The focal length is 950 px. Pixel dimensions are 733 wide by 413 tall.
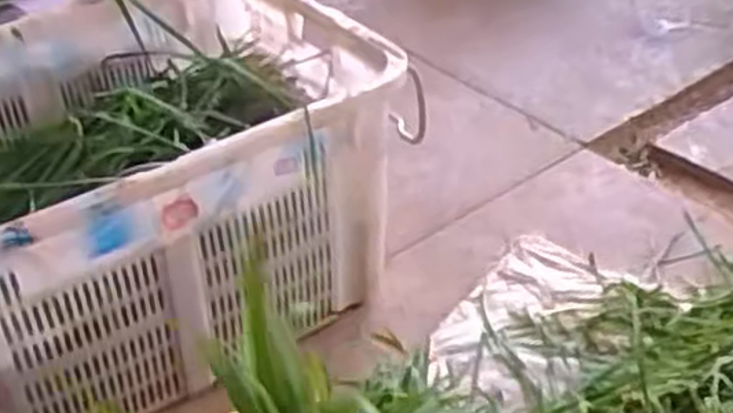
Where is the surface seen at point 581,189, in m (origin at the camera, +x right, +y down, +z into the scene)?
(0.341, -0.028, 1.536)

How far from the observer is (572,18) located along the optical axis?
80.35 inches

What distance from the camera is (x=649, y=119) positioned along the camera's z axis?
1710 mm

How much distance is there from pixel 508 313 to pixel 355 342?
0.697ft

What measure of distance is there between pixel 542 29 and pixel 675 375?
3.637 feet

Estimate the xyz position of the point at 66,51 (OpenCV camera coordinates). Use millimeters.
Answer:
(-416, -215, 1307)

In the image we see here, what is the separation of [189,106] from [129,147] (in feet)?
0.394

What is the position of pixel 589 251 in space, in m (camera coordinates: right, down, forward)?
(0.324, 0.065, 1.404)

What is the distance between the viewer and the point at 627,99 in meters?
1.755

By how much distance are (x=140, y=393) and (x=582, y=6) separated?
1369mm

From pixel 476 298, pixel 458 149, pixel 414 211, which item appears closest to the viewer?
pixel 476 298

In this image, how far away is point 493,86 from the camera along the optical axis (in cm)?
183.0

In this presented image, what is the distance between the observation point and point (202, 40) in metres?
1.413

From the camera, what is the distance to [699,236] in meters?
1.440

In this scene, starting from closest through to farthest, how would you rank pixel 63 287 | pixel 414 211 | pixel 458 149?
pixel 63 287 < pixel 414 211 < pixel 458 149

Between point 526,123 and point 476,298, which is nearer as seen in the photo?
point 476,298

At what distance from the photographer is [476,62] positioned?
1.893m

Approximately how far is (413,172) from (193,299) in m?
0.578

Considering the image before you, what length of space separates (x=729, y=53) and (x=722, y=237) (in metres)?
0.521

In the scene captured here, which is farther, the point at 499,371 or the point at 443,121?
the point at 443,121

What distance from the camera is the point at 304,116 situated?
3.394 feet

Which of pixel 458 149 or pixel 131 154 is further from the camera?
pixel 458 149

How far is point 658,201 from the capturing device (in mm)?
1514
